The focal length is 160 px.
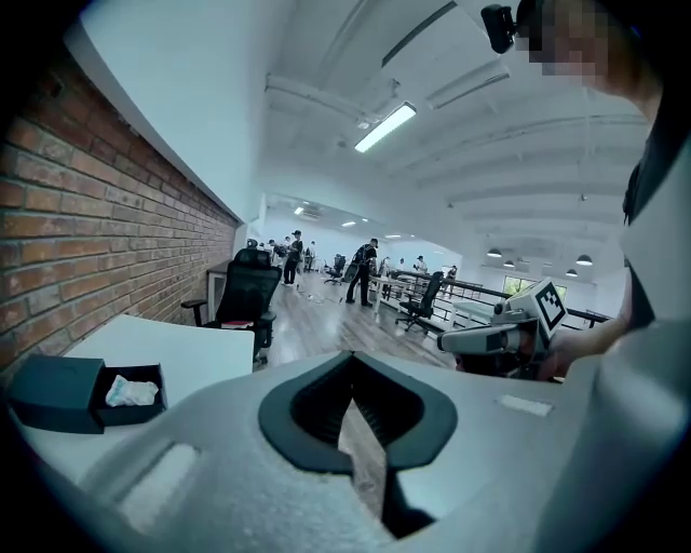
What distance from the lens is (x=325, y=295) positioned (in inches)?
163.21

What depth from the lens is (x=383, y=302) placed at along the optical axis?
433.2 cm

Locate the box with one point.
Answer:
[65, 392]

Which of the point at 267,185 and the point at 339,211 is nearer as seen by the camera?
the point at 267,185

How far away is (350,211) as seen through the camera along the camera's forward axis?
339.7cm

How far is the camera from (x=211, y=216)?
50.79 inches

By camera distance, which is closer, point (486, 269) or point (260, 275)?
point (260, 275)

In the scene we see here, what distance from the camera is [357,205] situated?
3427 mm

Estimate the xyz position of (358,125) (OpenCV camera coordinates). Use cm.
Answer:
(14.6, -184.3, 163.0)

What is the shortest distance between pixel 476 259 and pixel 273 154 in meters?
5.848

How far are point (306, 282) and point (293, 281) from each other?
1.315ft

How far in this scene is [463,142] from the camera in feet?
6.467

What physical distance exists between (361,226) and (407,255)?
1.557m

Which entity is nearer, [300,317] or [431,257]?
[300,317]

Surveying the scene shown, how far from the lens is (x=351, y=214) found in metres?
3.458

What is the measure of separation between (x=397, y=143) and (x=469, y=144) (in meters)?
1.282

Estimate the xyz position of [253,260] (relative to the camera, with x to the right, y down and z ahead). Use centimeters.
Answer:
(-84.9, -11.0, 135.3)

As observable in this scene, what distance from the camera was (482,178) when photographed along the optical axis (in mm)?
2738
